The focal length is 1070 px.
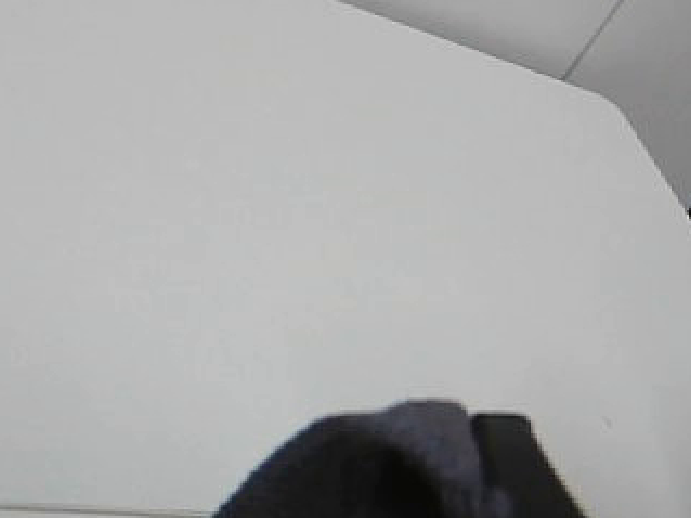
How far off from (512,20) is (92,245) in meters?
0.663

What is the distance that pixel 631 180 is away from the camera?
3.547 feet

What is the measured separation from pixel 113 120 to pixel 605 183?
1.689ft

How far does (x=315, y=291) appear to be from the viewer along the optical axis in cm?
71.4

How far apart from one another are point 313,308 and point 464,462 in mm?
600

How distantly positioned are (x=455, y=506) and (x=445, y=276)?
0.704 meters

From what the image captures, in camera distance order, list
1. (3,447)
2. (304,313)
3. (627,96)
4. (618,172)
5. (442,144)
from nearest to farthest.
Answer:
(3,447) < (304,313) < (442,144) < (618,172) < (627,96)

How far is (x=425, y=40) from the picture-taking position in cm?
109.1

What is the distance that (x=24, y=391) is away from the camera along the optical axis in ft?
1.816

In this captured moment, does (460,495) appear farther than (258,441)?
No

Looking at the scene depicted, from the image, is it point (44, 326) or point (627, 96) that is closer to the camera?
point (44, 326)

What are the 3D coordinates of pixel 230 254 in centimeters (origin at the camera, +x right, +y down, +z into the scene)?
(-7.3, -0.3, 70.0)

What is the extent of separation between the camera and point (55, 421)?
1.800 ft

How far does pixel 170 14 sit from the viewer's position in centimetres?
88.3

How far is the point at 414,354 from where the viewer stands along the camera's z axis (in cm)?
71.6

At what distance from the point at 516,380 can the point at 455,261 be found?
11.6 cm

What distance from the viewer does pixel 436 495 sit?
0.097 metres

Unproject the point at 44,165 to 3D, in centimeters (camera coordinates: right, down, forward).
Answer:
(-18.3, -5.8, 68.0)

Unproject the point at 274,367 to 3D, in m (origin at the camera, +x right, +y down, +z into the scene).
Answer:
(-0.042, 0.064, 0.646)

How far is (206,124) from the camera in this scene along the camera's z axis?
79.5 centimetres

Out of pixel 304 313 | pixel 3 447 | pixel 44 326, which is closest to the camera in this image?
pixel 3 447

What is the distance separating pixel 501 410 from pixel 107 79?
363mm

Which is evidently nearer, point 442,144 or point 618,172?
point 442,144
